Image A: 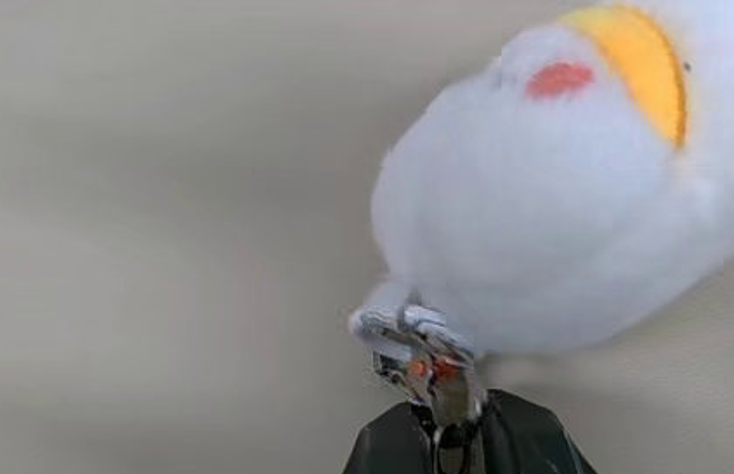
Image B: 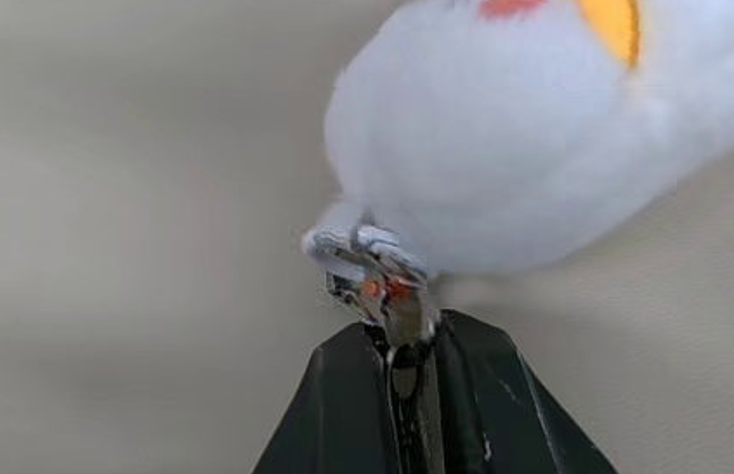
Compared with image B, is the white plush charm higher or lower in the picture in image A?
Lower

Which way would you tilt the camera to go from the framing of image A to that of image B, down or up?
Down

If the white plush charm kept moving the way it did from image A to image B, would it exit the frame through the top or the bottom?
The top

